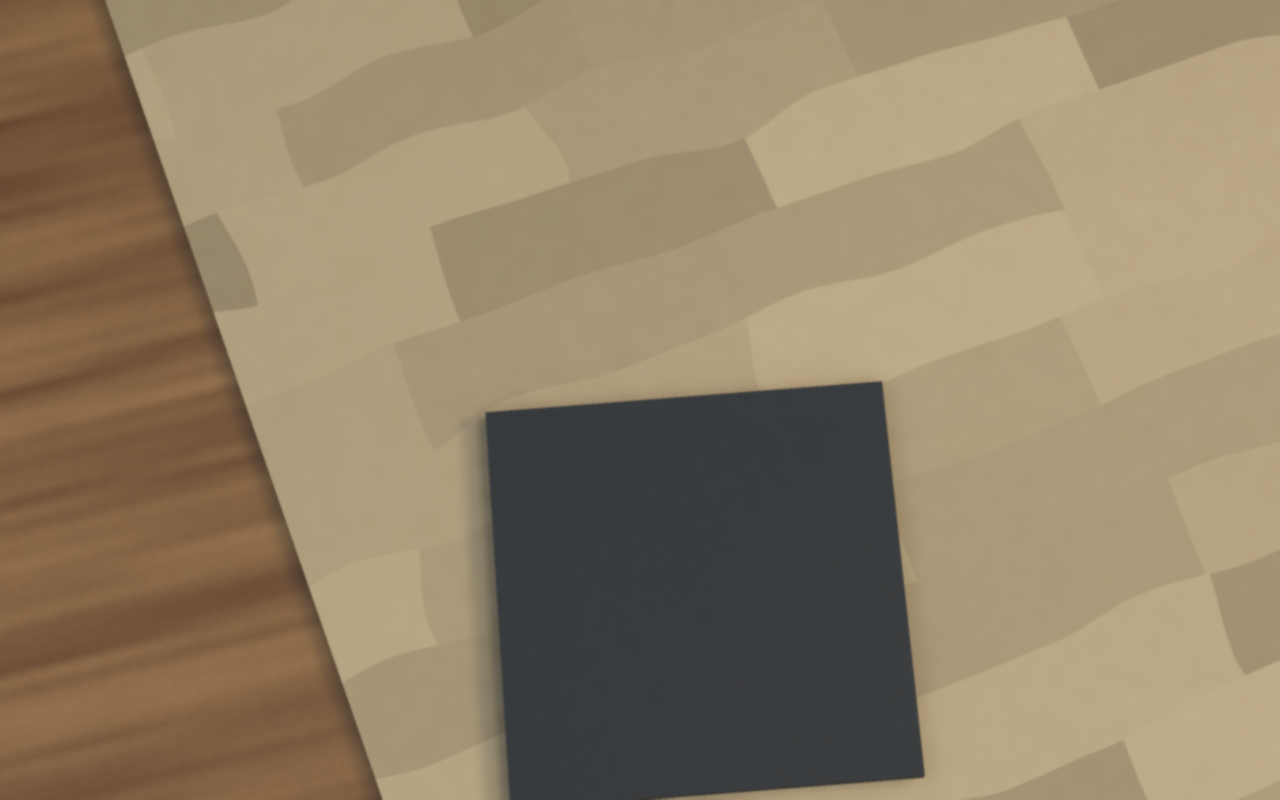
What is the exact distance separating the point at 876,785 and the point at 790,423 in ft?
0.187

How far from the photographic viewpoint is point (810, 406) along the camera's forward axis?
432 millimetres

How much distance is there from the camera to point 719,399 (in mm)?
432

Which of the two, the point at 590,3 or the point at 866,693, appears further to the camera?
the point at 590,3

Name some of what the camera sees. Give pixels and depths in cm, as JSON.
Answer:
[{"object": "tile", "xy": [701, 595], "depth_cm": 42.3}]

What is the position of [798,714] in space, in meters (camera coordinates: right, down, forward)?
(0.024, 0.047, 0.417)

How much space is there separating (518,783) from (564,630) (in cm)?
2.4

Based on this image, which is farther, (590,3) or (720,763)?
(590,3)

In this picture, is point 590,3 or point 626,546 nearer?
point 626,546

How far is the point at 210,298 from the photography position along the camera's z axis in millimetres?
441

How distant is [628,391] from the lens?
1.429ft

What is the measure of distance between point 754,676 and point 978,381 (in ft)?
0.193

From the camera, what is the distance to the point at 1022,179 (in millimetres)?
445

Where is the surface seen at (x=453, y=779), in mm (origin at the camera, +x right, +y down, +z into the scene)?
(-28, 57, 418)

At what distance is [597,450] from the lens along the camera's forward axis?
43.0 centimetres

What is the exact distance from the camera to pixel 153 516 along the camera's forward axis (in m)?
0.432

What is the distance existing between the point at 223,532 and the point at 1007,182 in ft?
0.443

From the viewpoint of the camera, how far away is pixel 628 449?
0.430m
